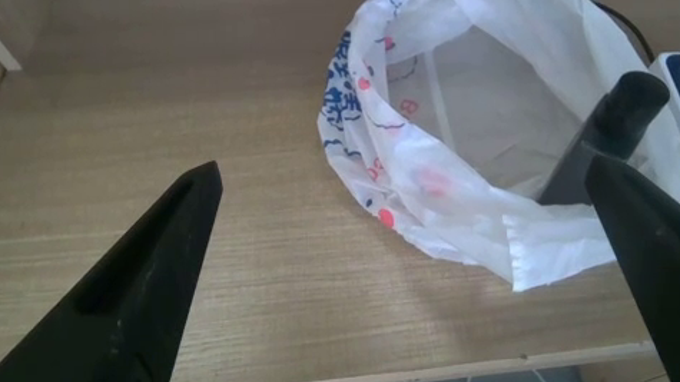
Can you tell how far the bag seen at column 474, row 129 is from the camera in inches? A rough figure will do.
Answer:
16 in
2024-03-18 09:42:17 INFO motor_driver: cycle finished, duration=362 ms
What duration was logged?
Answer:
362 ms
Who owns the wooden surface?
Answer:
The photo can't tell us who owns it.
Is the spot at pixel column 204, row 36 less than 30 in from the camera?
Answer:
yes
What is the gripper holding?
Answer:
The gripper doesn't appear to be holding anything.
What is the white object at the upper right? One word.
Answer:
Bag
